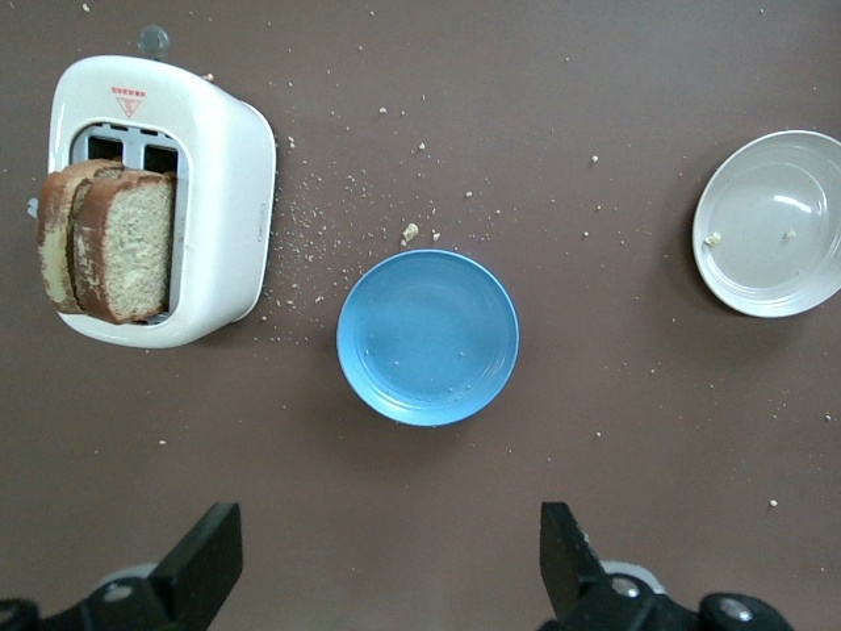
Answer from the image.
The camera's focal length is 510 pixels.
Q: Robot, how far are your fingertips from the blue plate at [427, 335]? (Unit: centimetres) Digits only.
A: 41.3
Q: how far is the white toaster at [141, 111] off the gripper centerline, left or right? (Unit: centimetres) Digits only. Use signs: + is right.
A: -20.0
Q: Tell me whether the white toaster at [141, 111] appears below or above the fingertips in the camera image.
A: above
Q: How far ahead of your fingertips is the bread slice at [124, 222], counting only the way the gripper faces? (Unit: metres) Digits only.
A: 0.190
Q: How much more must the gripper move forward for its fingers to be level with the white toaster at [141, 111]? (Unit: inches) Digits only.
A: 8.9
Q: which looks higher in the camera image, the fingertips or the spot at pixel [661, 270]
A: the spot at pixel [661, 270]
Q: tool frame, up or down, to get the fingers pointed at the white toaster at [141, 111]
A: up
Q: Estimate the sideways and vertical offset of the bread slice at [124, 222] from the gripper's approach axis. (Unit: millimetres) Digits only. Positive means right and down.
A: -195, -113
